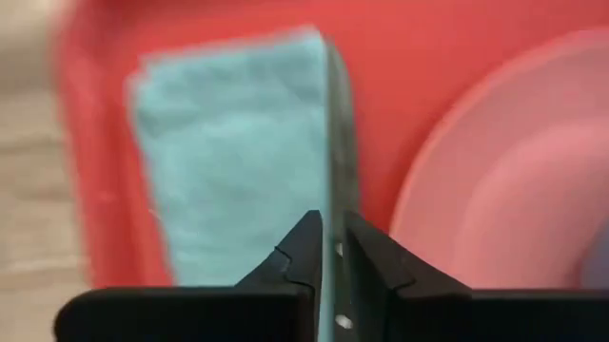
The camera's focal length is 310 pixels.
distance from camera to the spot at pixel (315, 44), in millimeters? 186
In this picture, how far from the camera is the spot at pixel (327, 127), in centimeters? 18.6
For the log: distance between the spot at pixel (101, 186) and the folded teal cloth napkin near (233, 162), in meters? 0.088
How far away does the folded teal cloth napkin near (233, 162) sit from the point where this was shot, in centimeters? 19.4
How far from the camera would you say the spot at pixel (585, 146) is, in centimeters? 17.9
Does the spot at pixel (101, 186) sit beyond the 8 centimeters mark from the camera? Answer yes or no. Yes
